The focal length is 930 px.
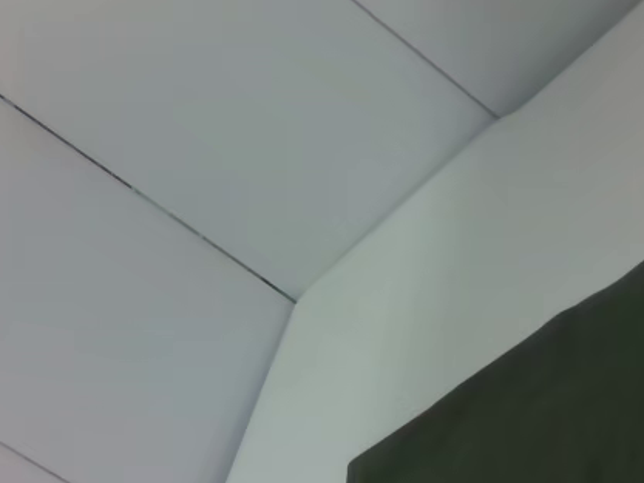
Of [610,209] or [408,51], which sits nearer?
[610,209]

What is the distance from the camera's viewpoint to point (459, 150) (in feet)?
3.555

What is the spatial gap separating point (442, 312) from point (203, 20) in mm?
413

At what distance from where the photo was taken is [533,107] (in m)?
0.980

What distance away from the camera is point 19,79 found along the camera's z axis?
1085 mm

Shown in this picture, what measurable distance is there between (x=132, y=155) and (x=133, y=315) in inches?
7.72

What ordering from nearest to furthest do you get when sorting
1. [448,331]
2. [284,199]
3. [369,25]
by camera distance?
[448,331], [369,25], [284,199]

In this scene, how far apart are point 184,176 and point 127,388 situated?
0.270 metres

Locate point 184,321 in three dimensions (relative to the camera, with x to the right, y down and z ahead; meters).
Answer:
(-0.171, 0.100, 1.152)

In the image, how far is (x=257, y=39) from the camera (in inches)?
40.01

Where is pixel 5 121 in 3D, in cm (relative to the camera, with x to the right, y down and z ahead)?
(-37.4, -14.2, 110.4)

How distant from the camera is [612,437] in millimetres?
531

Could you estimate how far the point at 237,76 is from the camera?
1.051 metres

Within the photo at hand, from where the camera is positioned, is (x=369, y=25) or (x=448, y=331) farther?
(x=369, y=25)

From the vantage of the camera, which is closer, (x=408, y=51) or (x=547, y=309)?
(x=547, y=309)

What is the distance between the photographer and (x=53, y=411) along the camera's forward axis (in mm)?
1005

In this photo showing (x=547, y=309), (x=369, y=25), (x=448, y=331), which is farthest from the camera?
(x=369, y=25)

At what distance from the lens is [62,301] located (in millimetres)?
1063

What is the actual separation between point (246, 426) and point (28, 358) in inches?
11.12

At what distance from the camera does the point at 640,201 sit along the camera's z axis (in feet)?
2.216

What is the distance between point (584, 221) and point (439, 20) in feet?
1.102

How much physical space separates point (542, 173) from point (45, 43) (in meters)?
0.567

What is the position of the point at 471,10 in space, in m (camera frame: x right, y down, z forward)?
(0.150, -0.232, 0.967)
